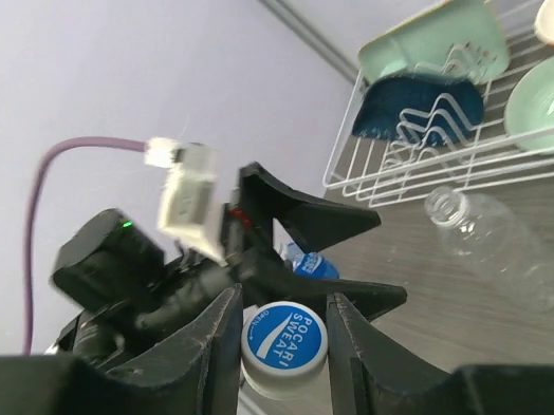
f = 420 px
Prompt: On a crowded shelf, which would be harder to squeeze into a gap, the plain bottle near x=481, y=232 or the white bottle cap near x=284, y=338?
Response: The plain bottle.

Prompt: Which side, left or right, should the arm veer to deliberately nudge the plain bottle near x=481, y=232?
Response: Right.

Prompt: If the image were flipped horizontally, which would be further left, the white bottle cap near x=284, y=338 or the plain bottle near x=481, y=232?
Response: The plain bottle.

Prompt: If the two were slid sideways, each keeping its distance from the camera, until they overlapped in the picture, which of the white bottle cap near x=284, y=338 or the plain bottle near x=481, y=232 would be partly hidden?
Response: The plain bottle.

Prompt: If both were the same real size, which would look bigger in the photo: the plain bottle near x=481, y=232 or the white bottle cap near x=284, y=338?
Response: The white bottle cap.

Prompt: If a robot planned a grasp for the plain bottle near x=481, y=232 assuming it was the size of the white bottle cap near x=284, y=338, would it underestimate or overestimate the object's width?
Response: Underestimate.

